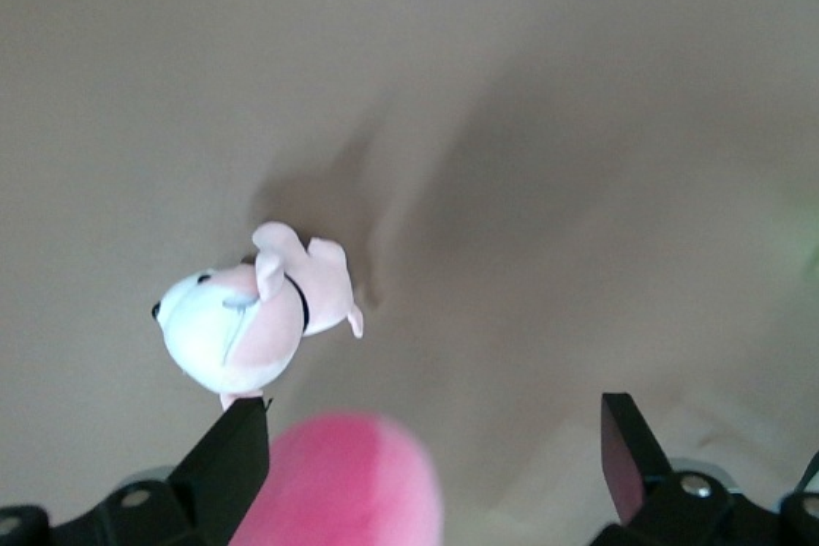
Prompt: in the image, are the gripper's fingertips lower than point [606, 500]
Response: no

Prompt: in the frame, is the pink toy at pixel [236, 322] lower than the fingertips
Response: no

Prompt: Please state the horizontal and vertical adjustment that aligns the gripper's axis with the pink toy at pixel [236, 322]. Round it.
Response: left by 17 centimetres / down by 7 centimetres

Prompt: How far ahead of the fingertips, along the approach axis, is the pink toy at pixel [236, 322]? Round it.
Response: approx. 26 centimetres

